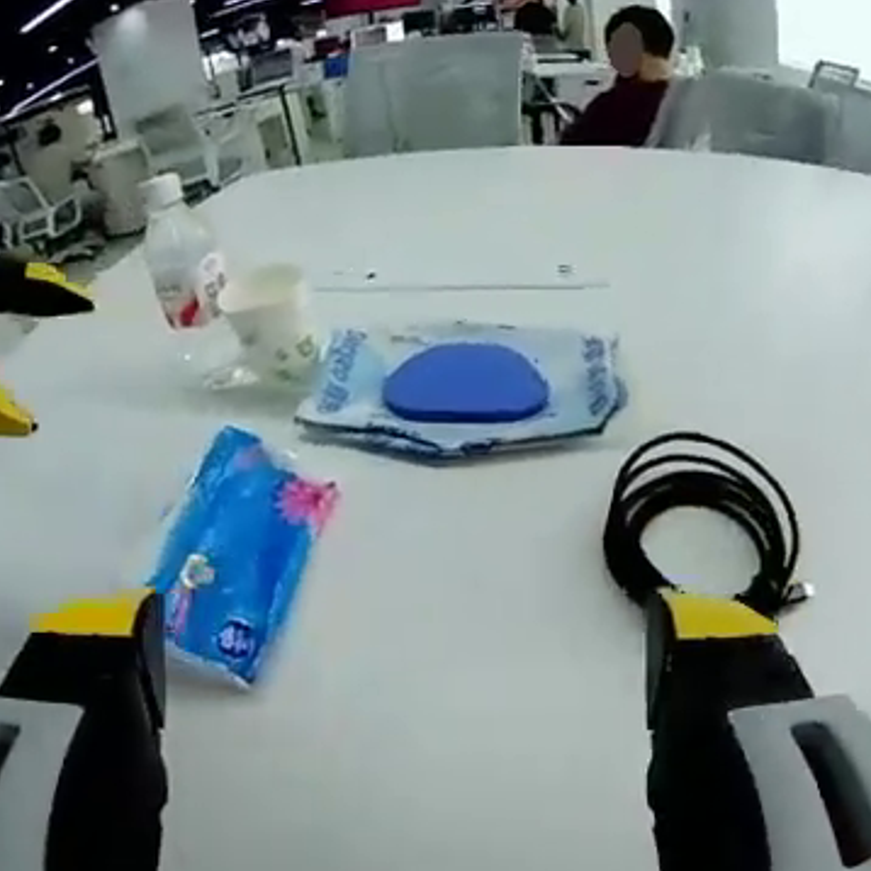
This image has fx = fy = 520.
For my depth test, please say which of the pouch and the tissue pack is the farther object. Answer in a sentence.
Of the pouch and the tissue pack, the one sitting further away is the pouch.

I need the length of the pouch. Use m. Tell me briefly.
Taking its longest dimension, the pouch measures about 0.214 meters.

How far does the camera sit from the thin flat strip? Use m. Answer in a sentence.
The thin flat strip lies at roughly 0.517 meters from the camera.

